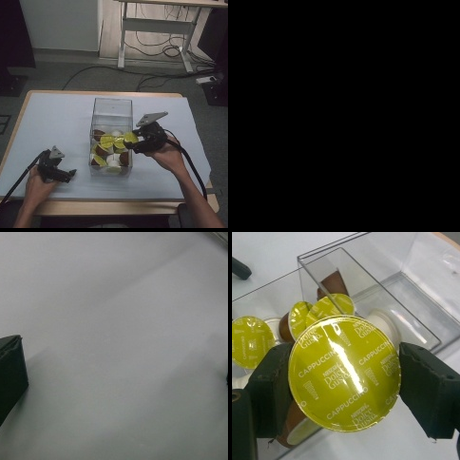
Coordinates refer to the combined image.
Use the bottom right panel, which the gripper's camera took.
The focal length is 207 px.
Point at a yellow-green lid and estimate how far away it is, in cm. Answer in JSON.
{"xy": [344, 373], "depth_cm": 8.9}
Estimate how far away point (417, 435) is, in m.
0.232
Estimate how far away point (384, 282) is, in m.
0.342
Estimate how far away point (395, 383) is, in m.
0.091
